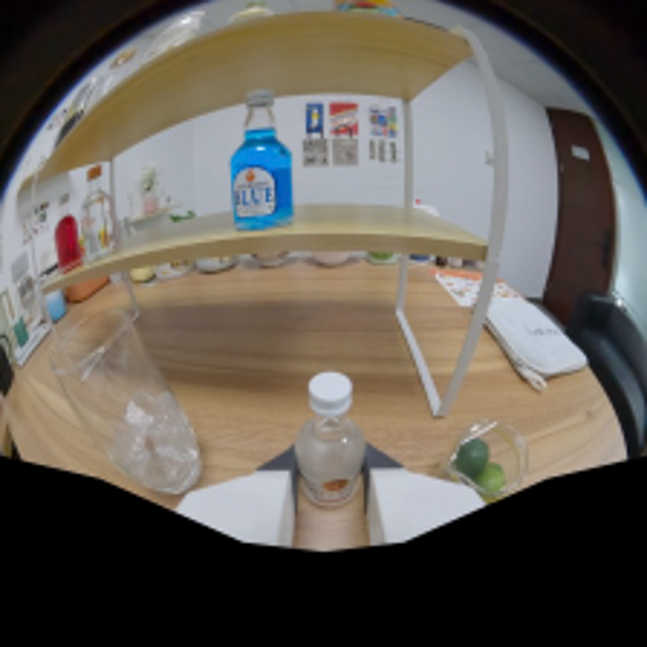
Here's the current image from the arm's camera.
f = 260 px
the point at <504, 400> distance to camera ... 21cm.
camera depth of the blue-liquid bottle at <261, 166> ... 12cm.
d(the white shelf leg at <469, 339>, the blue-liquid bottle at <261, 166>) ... 17cm.
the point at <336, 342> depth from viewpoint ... 32cm.
